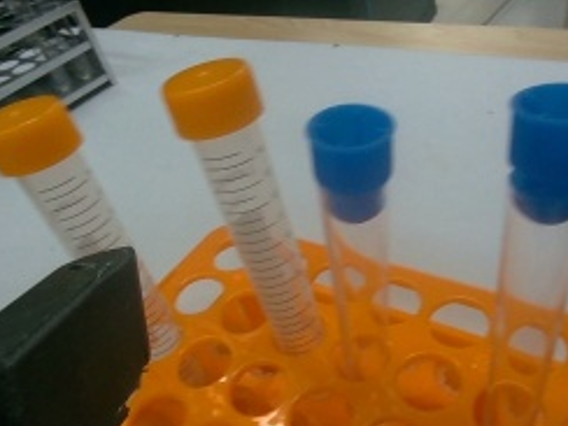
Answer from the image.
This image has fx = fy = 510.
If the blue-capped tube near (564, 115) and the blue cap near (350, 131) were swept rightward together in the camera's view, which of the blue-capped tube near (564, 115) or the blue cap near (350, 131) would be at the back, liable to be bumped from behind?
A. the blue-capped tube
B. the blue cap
B
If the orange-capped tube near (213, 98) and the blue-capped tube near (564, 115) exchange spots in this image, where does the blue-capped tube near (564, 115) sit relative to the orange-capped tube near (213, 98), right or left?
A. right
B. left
B
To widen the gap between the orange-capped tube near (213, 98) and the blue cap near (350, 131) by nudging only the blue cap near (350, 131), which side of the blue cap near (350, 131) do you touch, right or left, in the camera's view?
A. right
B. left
B
